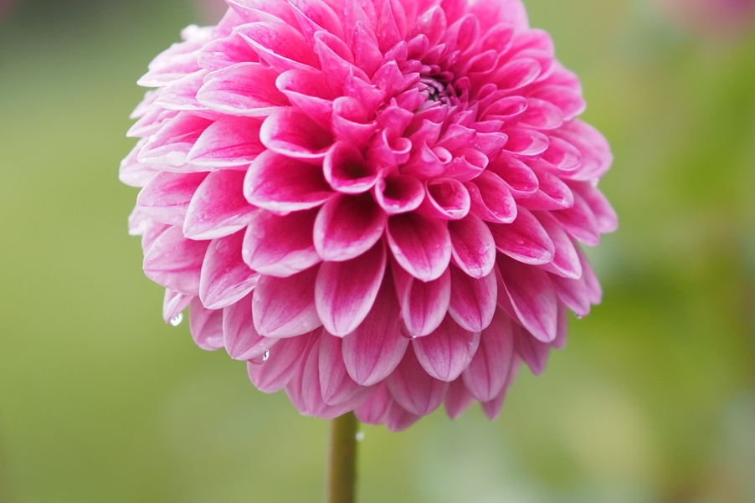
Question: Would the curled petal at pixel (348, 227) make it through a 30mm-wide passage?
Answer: Yes.

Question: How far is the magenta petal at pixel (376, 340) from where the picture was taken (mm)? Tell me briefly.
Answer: Close to 253mm.

